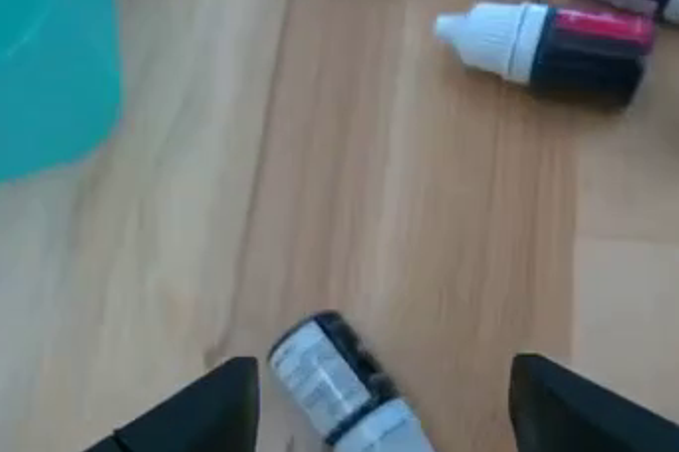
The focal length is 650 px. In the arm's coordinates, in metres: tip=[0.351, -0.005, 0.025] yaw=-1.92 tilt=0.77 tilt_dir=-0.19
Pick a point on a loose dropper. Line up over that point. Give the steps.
Loose dropper: pixel (358, 419)
Where the gripper would land: (394, 405)
Error right in the picture ≈ -0.007 m
Error up in the picture ≈ -0.002 m
Picture right, in the arm's axes = (cos(yaw), sin(yaw)) = (cos(-1.92), sin(-1.92)) = (-0.342, -0.940)
Picture up, in the arm's axes = (-sin(yaw), cos(yaw)) = (0.940, -0.342)
Move = error right × picture right + error up × picture up = -0.007 × (-0.342, -0.940) + (-0.002) × (0.940, -0.342) = (0.001, 0.007) m
Goal = tip + move = (0.351, -0.005) + (0.001, 0.007) = (0.352, 0.002) m
Length of the move = √(0.001² + 0.007²) = 0.007 m
Lined up already (within 0.02 m)? 0.007 < 0.02, so yes
